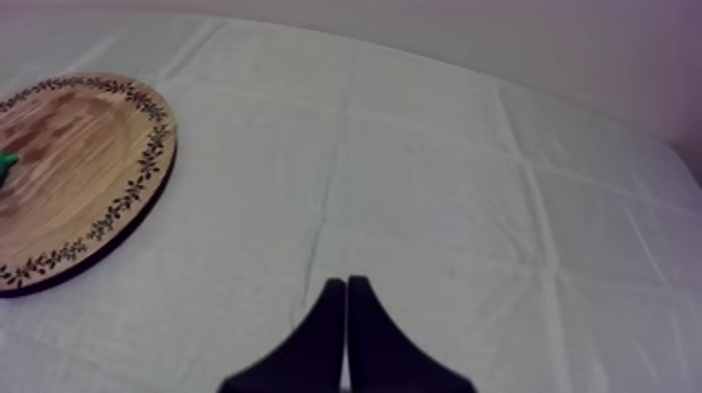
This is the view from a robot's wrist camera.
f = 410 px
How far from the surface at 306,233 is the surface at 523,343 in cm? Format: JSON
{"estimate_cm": 20.2}
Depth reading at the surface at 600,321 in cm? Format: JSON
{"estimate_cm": 32.9}
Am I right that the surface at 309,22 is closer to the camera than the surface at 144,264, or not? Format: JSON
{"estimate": false}
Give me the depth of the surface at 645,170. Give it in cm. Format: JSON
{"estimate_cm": 54.9}
